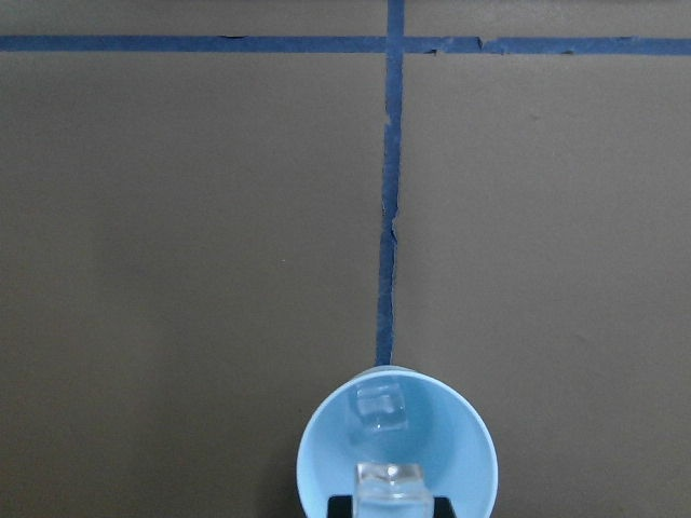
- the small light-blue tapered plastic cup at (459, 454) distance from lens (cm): 22.9
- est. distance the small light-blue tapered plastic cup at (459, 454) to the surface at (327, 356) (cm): 8.8
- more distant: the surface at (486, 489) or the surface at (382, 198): surface at (382, 198)
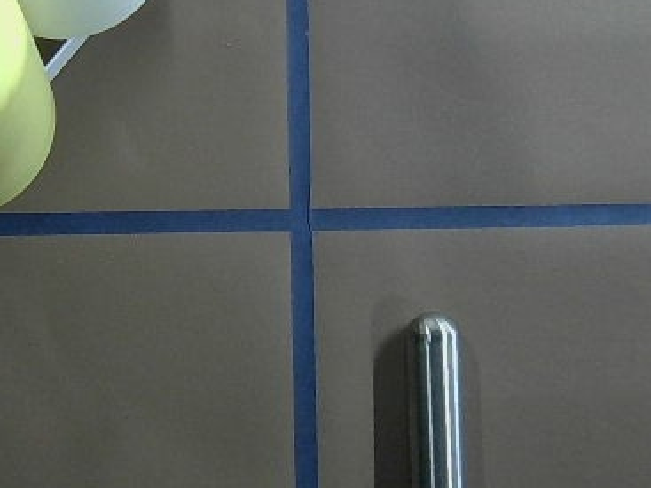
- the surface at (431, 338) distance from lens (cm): 35.5
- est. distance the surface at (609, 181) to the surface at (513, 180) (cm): 4.4
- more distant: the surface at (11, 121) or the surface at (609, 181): surface at (609, 181)
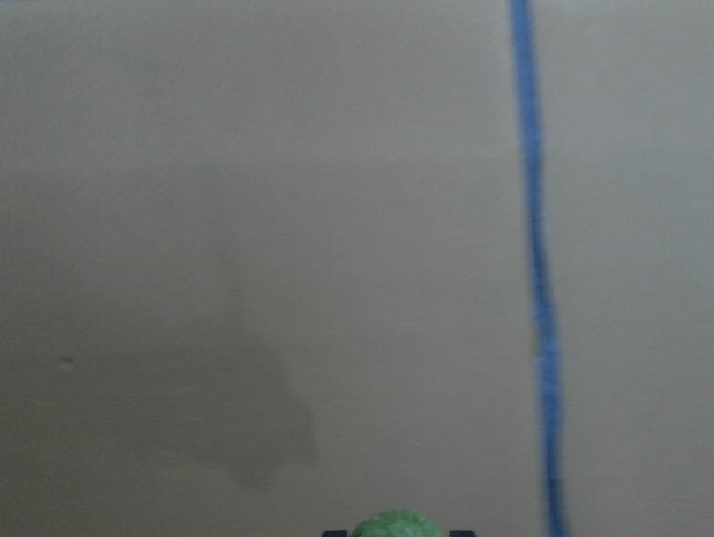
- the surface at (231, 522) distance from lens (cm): 20.7
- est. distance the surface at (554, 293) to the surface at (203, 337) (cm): 14.6
